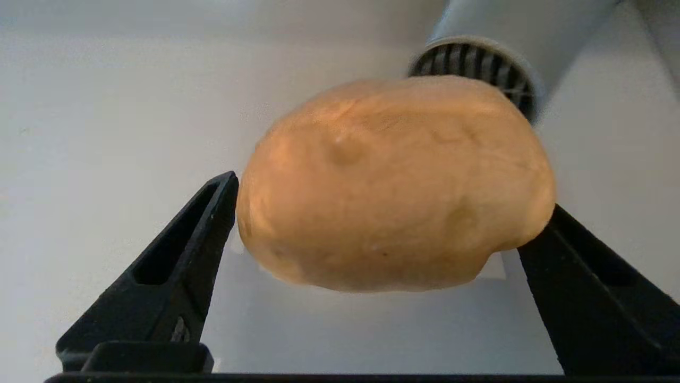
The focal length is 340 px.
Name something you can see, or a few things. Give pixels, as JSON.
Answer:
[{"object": "tan potato", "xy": [392, 180]}]

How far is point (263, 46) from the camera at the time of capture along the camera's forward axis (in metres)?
0.208

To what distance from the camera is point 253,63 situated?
8.08 inches
